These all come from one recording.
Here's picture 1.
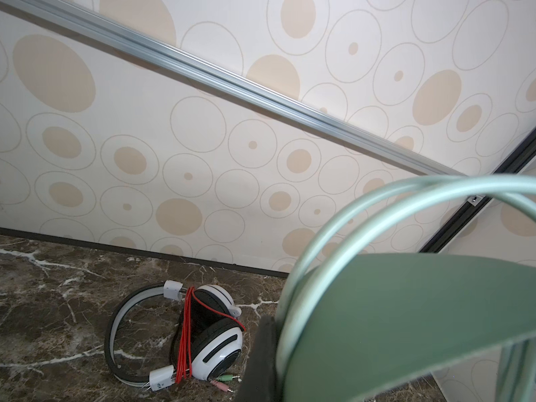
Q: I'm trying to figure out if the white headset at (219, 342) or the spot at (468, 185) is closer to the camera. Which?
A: spot at (468, 185)
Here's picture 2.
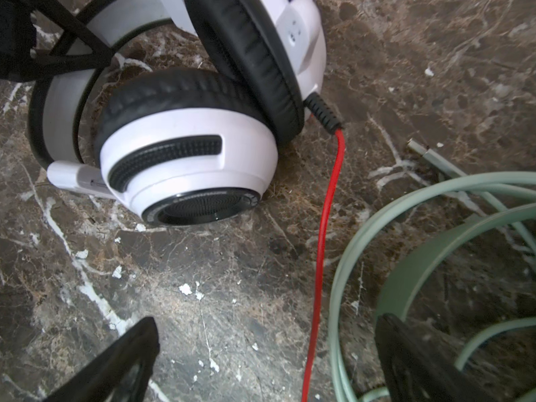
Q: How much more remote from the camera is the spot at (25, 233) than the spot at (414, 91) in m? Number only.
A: 0.03
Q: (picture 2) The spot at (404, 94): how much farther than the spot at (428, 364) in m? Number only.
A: 0.11
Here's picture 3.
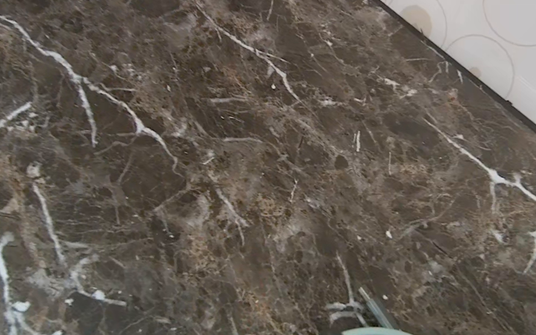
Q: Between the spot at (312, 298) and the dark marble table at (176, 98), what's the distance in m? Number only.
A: 0.25
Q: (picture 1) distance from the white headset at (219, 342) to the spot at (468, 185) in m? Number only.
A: 0.41
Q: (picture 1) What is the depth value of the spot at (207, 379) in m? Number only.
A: 0.38
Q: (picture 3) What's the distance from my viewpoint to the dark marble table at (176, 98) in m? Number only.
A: 0.43
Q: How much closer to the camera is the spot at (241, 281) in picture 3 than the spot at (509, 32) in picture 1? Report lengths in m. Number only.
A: 0.06
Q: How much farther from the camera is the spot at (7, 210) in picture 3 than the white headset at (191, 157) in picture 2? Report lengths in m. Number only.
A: 0.26
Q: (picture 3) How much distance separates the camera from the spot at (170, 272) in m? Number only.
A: 0.34
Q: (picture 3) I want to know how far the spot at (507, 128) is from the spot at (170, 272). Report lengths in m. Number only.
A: 0.41
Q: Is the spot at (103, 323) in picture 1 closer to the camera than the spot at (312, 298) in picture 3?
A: no
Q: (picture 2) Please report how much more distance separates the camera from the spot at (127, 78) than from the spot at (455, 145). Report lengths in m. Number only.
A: 0.05
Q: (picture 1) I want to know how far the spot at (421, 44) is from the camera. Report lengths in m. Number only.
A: 0.40
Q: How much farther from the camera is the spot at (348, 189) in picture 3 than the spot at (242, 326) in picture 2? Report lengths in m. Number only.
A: 0.22
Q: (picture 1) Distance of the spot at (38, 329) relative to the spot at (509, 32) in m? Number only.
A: 0.97
